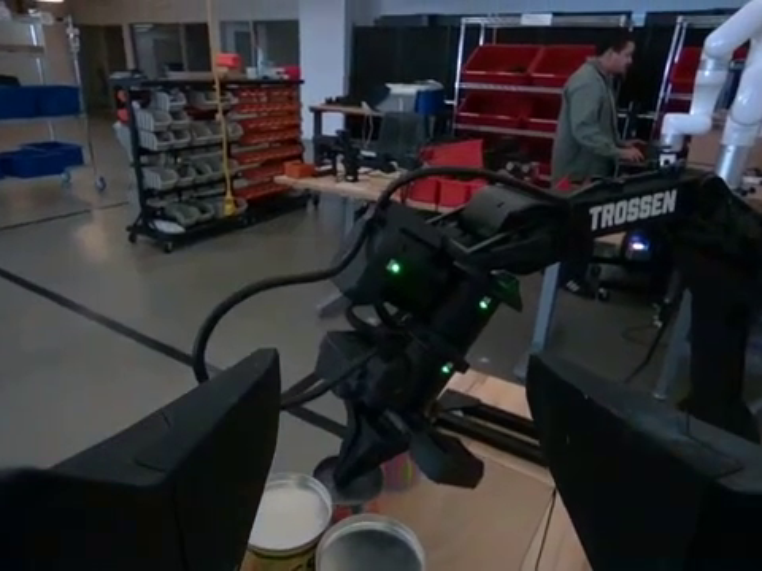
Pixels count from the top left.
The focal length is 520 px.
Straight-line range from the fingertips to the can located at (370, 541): 26.0 cm.
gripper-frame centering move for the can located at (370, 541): 0.9 cm left and 20.7 cm down.
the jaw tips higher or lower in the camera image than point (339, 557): Higher.
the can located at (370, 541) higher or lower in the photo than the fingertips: Lower.
